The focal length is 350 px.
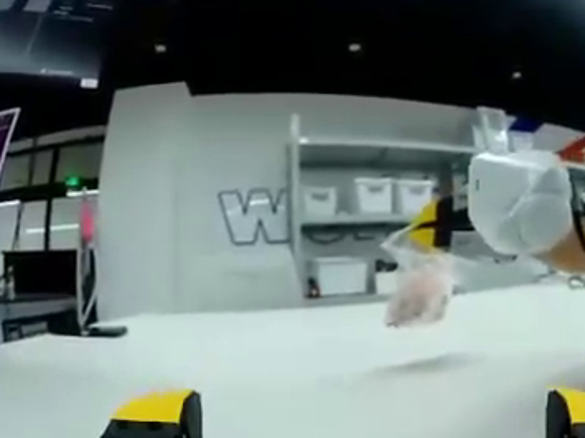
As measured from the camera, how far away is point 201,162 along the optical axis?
3.051m

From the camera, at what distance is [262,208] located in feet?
10.075

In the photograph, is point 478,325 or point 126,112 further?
point 126,112

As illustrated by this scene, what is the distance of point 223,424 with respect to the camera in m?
0.226

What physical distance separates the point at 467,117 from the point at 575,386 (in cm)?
396.6

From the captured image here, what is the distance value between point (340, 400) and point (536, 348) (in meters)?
0.256

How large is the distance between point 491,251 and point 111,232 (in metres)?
3.007

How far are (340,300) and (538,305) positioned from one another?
1903mm

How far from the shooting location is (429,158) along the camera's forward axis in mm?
2857

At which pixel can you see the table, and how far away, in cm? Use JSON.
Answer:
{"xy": [335, 425], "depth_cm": 21.2}

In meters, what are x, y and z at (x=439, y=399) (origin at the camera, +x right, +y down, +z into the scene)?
(0.111, 0.145, 0.234)

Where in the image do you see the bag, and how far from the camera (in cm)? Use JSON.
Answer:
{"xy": [417, 290], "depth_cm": 35.1}

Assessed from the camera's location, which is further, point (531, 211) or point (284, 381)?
point (284, 381)

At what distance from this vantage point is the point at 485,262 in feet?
0.901

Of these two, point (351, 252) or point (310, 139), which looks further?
point (351, 252)

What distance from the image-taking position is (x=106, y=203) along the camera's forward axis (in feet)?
9.030

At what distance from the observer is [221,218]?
9.832ft

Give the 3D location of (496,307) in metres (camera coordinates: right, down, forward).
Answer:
(0.505, 0.221, 0.746)

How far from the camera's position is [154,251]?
2752mm
